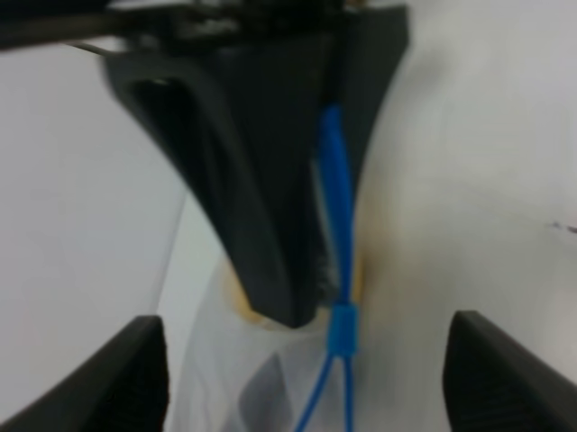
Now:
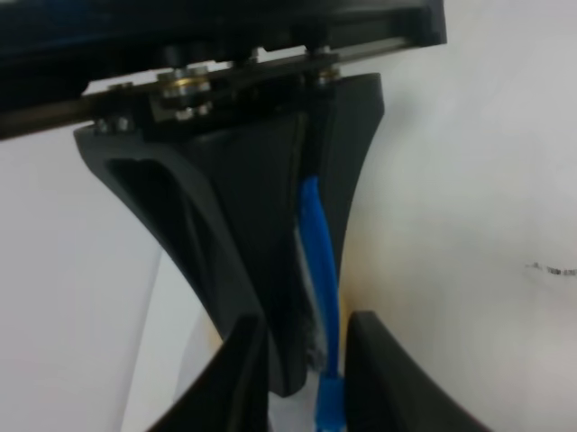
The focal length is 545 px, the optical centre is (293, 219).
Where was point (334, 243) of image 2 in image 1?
[350, 178]
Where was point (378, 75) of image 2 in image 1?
[406, 6]
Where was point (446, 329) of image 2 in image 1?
[462, 288]
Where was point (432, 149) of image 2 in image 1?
[458, 108]
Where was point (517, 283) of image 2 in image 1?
[537, 243]
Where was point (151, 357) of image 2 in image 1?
[171, 312]
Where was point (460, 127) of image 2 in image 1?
[488, 85]
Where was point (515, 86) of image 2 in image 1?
[547, 43]
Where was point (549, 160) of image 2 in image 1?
out of view
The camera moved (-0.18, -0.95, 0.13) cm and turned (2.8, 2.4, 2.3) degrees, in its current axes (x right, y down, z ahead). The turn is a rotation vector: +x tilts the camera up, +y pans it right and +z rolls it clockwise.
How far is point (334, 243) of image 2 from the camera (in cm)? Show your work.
Match in image 1: (350, 178)
Lens distortion: small
Without the rotation = (350, 178) rotated by (-2.8, -2.4, -2.3) degrees = (326, 203)
Shift in y = 203 − 243 = -40 px
Pixels from centre = 203 − 219 = -16 px
Depth = (focal length × move down − pixels from centre × move ahead) / shift = (545 × (-0.95) − (-16) × 0.13) / (-40) = (-517.75 − (-2.08)) / (-40) = -515.67 / (-40) = 12.9 cm
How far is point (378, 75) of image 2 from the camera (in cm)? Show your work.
Match in image 1: (406, 6)
Lens distortion: small
Without the rotation = (406, 6) rotated by (-2.8, -2.4, -2.3) degrees = (373, 34)
Shift in y = 34 − 75 = -41 px
Pixels from centre = 34 − 219 = -185 px
Depth = (focal length × move down − pixels from centre × move ahead) / shift = (545 × (-0.95) − (-185) × 0.13) / (-41) = (-517.75 − (-24.05)) / (-41) = -493.7 / (-41) = 12.0 cm
